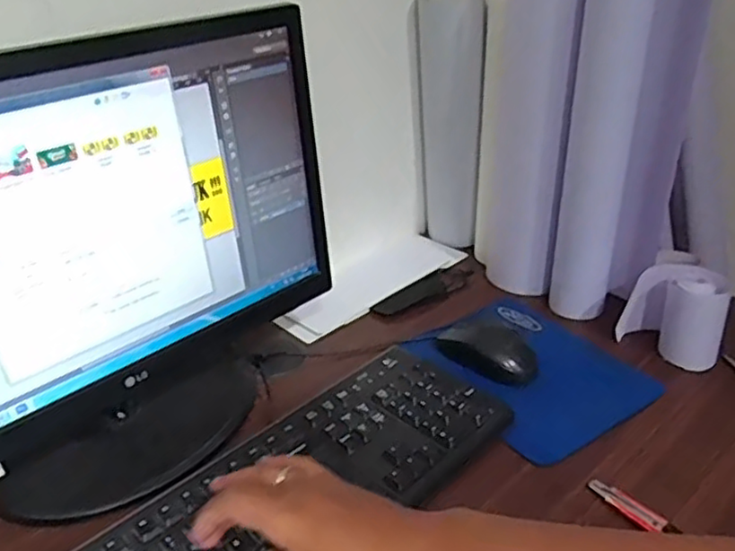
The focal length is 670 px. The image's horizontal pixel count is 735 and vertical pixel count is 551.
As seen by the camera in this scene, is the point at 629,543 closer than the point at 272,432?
Yes

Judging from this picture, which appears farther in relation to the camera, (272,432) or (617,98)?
(617,98)

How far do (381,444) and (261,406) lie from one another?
5.14 inches

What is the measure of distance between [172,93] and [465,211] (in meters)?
0.482

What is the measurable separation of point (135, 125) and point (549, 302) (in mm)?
519

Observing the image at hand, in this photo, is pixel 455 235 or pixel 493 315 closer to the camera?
pixel 493 315

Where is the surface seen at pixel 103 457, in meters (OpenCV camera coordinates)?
(-0.236, 0.162, 0.592)

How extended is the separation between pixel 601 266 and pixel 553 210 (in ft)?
0.301

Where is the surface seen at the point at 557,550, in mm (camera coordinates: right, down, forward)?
(109, 158, 386)

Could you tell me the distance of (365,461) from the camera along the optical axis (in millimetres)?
554

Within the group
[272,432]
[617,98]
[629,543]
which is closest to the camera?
[629,543]

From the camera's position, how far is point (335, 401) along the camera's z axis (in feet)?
2.027

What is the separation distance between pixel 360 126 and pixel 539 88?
29.3 centimetres

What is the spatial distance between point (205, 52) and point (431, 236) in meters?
0.502

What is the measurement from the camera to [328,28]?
34.92 inches

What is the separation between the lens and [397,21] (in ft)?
2.734

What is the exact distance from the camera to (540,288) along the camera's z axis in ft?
2.622

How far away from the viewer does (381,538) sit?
0.390m

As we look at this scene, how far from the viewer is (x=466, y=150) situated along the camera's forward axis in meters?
0.854

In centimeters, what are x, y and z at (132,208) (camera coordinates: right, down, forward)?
(-18.1, -5.1, 51.2)

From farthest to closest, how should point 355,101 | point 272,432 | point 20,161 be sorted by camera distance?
point 355,101 → point 272,432 → point 20,161

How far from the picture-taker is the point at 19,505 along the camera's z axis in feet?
1.757

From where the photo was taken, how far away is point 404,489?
0.532 m
